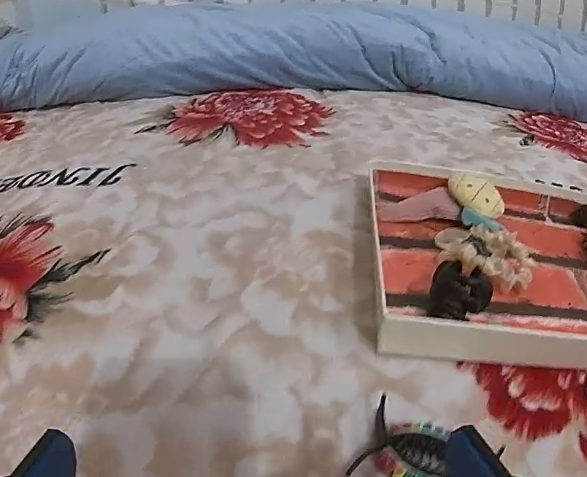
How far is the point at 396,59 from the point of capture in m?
0.77

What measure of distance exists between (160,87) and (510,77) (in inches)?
25.75

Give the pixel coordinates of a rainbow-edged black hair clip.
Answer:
(412,463)

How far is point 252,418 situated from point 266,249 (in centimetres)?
16.6

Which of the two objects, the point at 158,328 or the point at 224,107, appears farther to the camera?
the point at 224,107

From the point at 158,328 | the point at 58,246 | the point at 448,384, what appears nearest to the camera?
the point at 448,384

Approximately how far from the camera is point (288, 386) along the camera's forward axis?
10.37 inches

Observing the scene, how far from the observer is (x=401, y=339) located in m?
0.28

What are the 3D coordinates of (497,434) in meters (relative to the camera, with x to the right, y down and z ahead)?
(0.128, 0.114, 0.237)

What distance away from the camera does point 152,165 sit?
0.54 metres

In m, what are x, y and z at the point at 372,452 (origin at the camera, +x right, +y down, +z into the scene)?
(0.045, 0.115, 0.225)

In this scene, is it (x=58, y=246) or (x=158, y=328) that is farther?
(x=58, y=246)

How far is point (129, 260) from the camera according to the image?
372 millimetres

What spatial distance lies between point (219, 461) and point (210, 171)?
14.12 inches

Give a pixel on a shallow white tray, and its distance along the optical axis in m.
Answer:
(543, 348), 0.264 m

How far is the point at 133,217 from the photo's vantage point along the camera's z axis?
43.1cm

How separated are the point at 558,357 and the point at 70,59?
0.90 m

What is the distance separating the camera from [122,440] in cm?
22.7

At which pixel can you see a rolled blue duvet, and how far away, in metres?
(368, 55), 0.765 metres

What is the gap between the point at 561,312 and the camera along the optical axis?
32.3 centimetres
